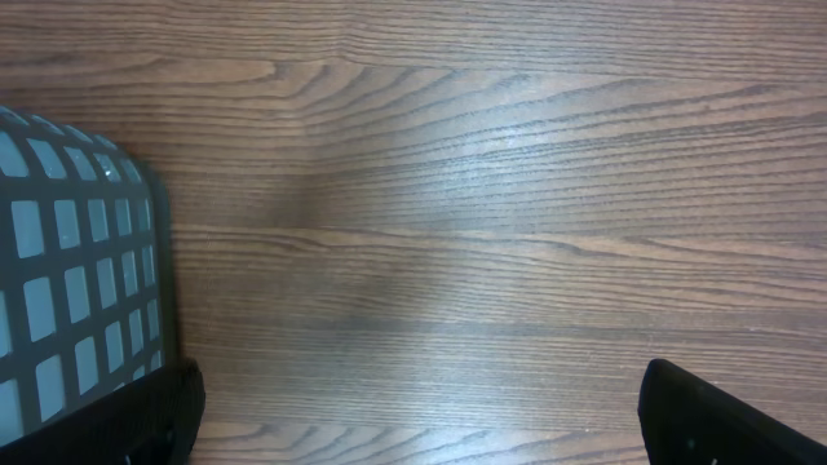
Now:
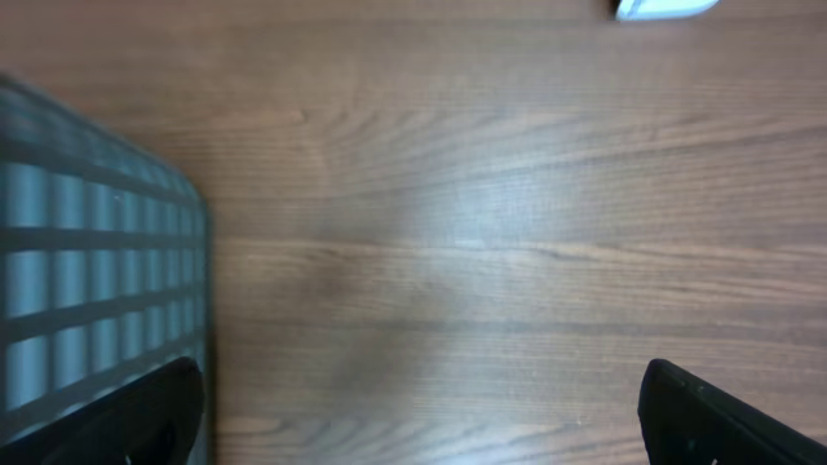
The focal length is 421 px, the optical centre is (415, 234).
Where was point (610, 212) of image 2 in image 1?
[645, 200]
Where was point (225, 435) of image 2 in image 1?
[198, 440]
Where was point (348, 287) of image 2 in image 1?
[333, 282]
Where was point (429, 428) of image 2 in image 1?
[424, 434]
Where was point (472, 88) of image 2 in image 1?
[489, 39]
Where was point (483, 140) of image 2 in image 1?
[500, 107]
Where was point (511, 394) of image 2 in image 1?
[515, 400]
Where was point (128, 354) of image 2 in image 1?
[44, 414]
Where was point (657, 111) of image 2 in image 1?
[714, 77]
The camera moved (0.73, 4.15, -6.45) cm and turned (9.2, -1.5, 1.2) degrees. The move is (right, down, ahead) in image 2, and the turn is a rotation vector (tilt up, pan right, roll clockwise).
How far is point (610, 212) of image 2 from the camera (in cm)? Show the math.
In image 1: (645, 200)
Lens distortion: small
With the camera's turn undone = (645, 200) rotated by (-9.2, 1.5, -1.2) degrees = (659, 263)
Shift in y = 263 - 212 = 51 px
Pixels from centre = 263 - 234 = 29 px
Depth = (focal length * move down - pixels from centre * move ahead) / shift = (421 * 4.15 - 29 * (-6.45)) / 51 = (1747.15 - (-187.05)) / 51 = 1934.2 / 51 = 37.9 cm
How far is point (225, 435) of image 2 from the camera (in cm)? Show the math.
In image 1: (198, 440)
Lens distortion: small
With the camera's turn undone = (198, 440) rotated by (-9.2, 1.5, -1.2) degrees = (196, 533)
Shift in y = 533 - 435 = 98 px
Pixels from centre = 533 - 234 = 299 px
Depth = (focal length * move down - pixels from centre * move ahead) / shift = (421 * 4.15 - 299 * (-6.45)) / 98 = (1747.15 - (-1928.55)) / 98 = 3675.7 / 98 = 37.5 cm
